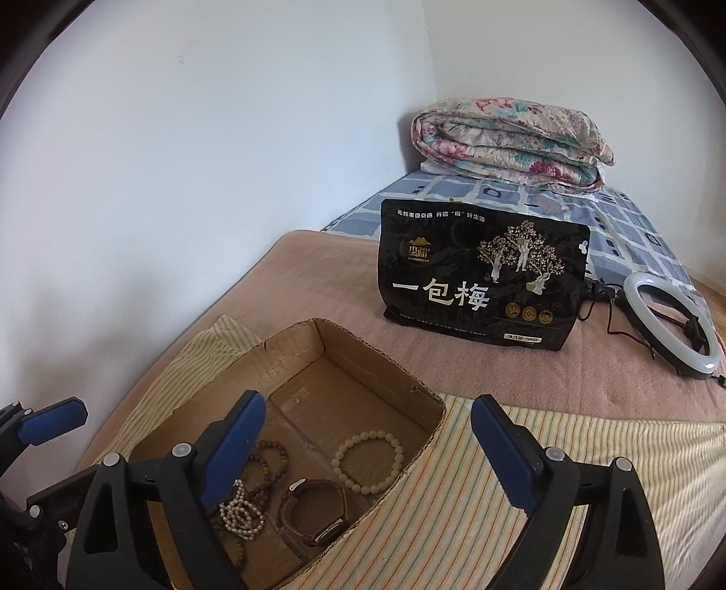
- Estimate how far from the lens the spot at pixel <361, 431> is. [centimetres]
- around 24.1 cm
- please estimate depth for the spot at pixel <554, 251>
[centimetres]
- around 23.5 cm
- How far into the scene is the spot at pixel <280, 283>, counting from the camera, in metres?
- around 0.455 m
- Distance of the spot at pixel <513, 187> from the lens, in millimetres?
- around 772 mm
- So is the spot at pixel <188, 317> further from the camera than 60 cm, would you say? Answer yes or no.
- no
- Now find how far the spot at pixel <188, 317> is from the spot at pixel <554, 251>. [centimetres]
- around 53.3 cm
